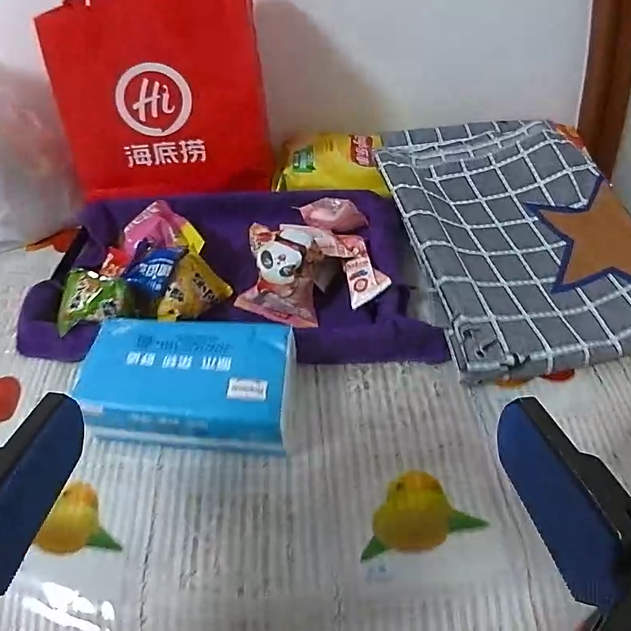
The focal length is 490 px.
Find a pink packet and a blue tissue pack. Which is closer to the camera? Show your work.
Pink packet: pixel (331, 214), depth ≈ 49.5 cm
Blue tissue pack: pixel (195, 385), depth ≈ 31.8 cm
Comparison: 31.8 < 49.5
Closer: blue tissue pack
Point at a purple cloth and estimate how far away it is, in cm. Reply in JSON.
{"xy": [376, 332], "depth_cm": 37.8}
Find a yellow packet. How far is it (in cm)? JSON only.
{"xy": [327, 160], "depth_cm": 57.0}
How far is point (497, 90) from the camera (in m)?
0.605
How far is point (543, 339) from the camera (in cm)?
35.8
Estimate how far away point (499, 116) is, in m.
0.629
